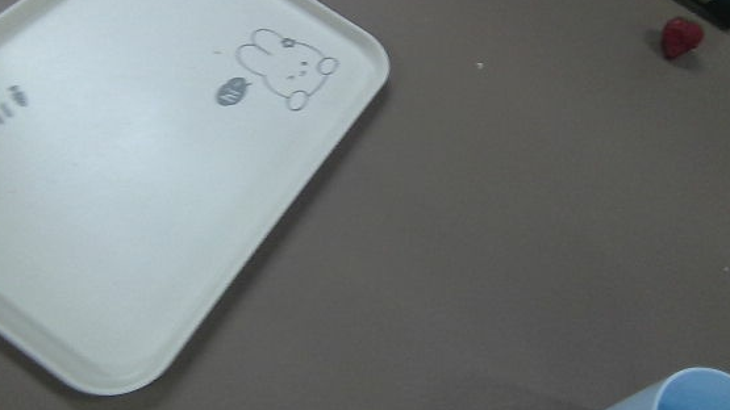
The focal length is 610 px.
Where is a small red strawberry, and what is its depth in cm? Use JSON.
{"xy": [680, 36], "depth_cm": 52.2}
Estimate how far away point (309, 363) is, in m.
0.335
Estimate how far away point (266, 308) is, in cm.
34.5
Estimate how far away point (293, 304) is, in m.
0.350
